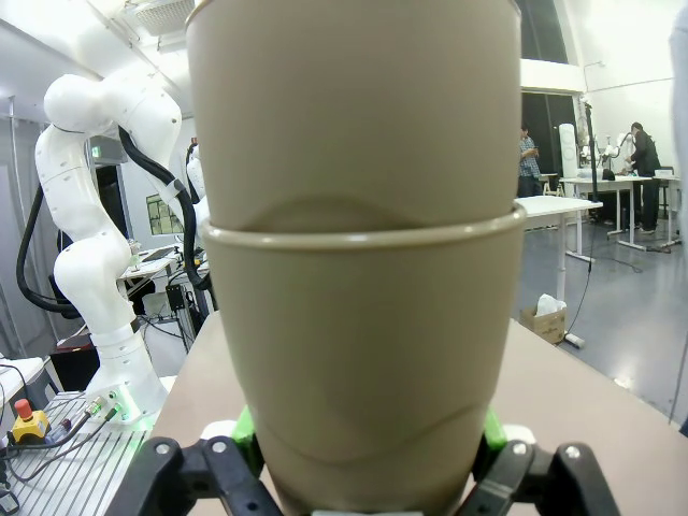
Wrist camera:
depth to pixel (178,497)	3.4 in
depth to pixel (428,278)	2.6 in
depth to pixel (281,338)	2.9 in
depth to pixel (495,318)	3.0 in
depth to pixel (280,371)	3.0 in
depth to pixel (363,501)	3.4 in
